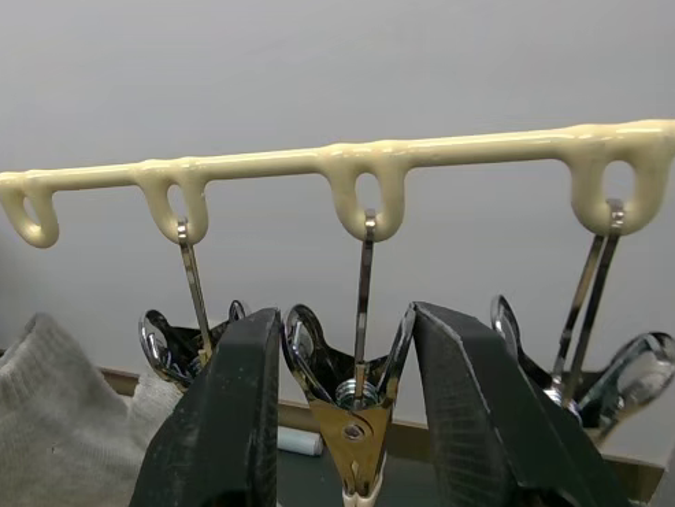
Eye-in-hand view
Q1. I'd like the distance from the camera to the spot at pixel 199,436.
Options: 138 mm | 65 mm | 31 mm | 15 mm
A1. 65 mm

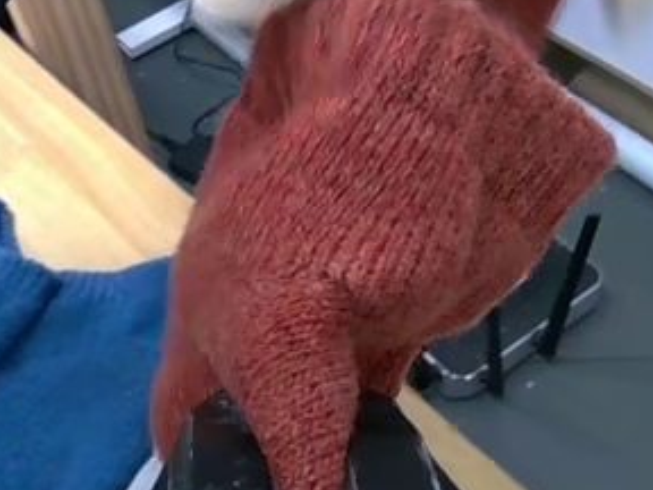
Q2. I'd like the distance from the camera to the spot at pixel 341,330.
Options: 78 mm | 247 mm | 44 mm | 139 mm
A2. 78 mm

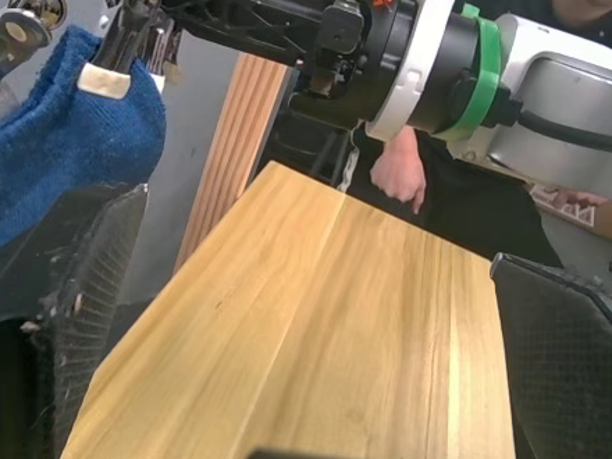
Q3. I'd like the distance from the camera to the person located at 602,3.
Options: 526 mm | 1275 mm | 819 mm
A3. 819 mm

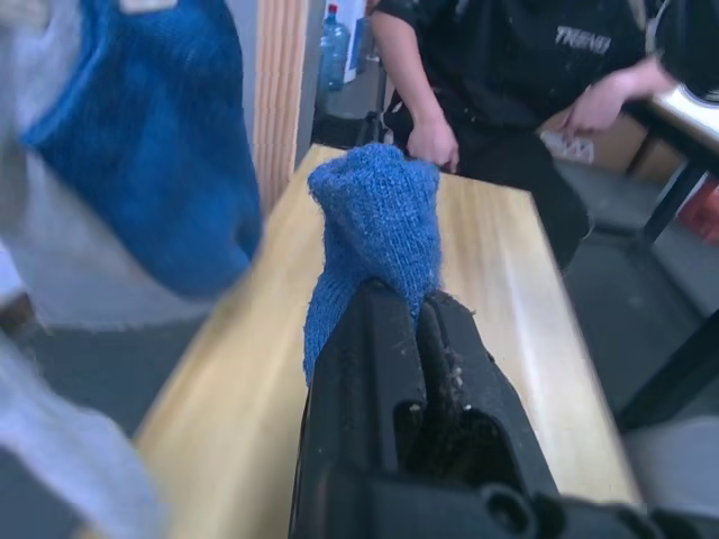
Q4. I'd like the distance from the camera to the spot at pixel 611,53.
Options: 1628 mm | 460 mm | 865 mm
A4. 865 mm

